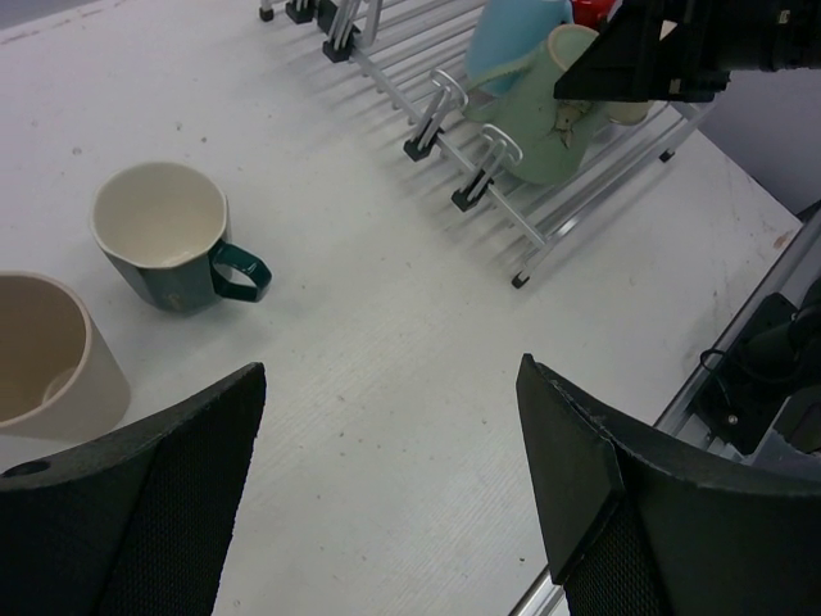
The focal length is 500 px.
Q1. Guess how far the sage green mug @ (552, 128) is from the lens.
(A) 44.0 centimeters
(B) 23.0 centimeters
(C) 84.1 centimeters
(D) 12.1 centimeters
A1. (A)

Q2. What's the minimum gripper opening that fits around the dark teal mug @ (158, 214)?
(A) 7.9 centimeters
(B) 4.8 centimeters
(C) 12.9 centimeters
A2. (A)

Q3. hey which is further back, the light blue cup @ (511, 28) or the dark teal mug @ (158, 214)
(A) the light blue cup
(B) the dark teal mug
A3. (A)

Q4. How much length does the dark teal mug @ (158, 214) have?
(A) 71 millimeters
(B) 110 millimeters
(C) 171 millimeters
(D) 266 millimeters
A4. (B)

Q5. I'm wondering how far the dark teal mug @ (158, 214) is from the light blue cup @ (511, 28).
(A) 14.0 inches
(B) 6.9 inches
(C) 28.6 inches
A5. (A)

